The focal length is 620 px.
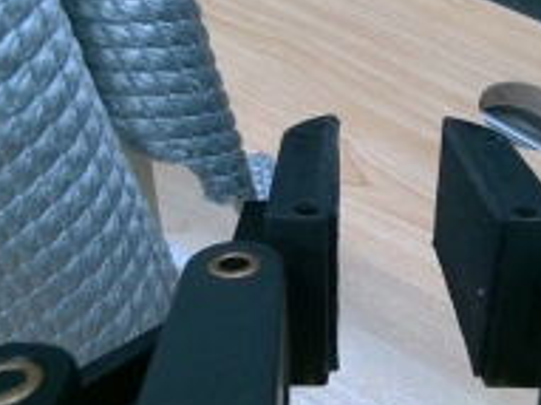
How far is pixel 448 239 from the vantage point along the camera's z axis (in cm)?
9.9

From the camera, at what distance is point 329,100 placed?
292mm

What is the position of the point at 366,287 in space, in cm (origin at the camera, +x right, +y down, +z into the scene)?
(3.6, 3.1, 23.0)

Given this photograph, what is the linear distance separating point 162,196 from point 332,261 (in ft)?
0.60

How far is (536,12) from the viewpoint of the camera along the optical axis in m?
1.42

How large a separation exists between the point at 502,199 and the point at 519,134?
225 millimetres

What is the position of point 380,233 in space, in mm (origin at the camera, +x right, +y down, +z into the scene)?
(45, 12, 246)

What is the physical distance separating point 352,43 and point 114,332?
0.848 feet

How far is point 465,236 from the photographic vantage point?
88mm

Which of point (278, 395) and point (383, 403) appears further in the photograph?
point (383, 403)

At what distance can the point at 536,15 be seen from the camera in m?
1.41

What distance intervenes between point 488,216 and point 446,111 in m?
0.23

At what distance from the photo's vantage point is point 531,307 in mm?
78

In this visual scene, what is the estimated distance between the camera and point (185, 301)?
6.8cm

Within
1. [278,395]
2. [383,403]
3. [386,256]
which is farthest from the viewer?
[386,256]

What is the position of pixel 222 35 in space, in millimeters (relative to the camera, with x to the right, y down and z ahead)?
(-25, -87, 319)

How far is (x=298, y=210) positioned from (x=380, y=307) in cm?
15.6

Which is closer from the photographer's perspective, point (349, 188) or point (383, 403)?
point (383, 403)

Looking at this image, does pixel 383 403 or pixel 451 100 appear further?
pixel 451 100

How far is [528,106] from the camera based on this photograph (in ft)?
0.97

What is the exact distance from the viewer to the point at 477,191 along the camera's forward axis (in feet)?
0.27

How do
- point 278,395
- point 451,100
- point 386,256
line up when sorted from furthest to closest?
point 451,100 > point 386,256 > point 278,395

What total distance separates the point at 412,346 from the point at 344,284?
33 millimetres
